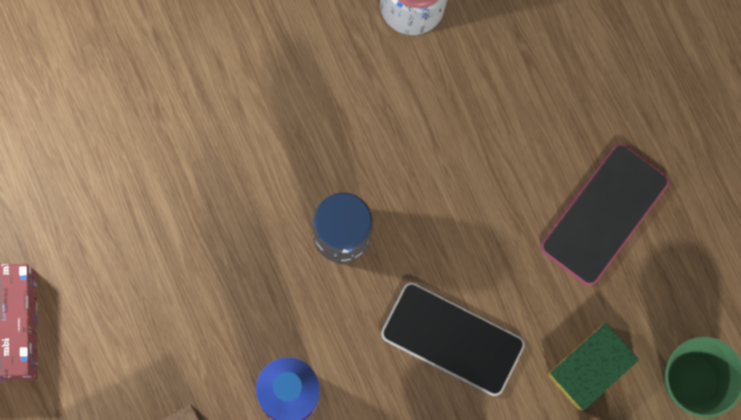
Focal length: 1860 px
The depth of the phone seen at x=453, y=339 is 6.9 feet.
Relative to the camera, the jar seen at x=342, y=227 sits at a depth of 6.6 feet.
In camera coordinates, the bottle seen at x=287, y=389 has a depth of 6.3 feet.
